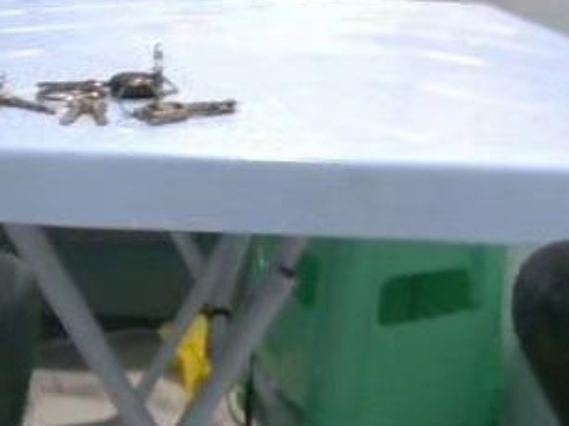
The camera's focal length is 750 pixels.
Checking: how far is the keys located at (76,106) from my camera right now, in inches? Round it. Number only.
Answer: 17
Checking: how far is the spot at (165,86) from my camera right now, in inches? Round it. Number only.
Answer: 20
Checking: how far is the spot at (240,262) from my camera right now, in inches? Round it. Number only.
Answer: 40
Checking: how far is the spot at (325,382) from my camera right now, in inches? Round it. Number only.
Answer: 43
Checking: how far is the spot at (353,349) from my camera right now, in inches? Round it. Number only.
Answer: 42
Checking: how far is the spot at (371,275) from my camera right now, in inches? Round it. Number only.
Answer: 41
